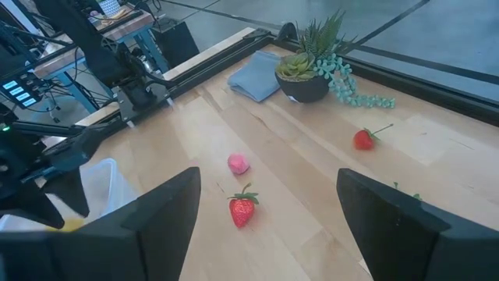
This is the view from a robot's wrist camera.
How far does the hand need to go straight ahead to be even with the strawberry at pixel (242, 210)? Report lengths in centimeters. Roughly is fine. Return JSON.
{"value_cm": 17}
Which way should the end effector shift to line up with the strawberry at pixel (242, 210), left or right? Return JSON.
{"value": "left"}
